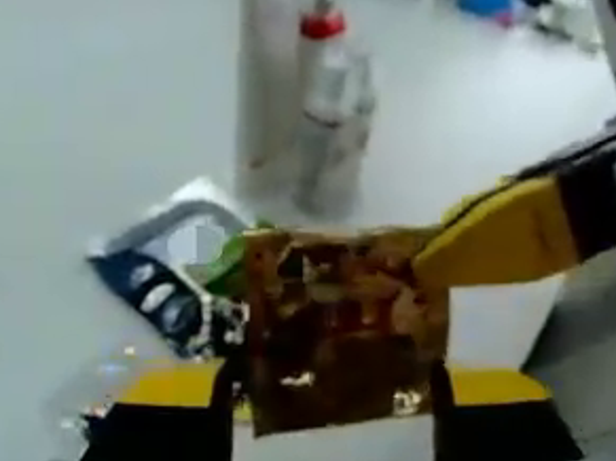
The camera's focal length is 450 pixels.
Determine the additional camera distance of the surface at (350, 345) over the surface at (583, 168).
Approx. 2.3 centimetres

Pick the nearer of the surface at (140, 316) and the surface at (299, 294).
The surface at (299, 294)

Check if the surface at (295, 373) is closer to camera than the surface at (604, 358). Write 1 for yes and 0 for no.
1

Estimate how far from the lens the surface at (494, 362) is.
Approx. 25.7 centimetres

